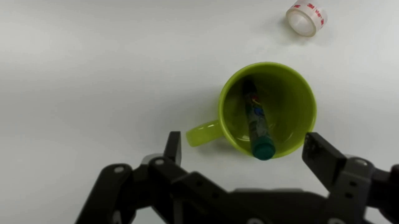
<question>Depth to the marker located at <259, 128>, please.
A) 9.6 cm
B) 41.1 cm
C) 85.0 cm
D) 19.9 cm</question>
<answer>D</answer>
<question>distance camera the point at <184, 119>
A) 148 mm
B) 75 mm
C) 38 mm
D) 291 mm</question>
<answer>D</answer>
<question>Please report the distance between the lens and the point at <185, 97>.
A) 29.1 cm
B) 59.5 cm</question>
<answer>A</answer>
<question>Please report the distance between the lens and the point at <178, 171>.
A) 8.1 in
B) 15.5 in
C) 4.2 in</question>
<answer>C</answer>
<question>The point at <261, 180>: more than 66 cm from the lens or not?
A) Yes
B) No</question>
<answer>B</answer>
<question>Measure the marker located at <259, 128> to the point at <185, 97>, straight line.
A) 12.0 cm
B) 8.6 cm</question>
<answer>A</answer>
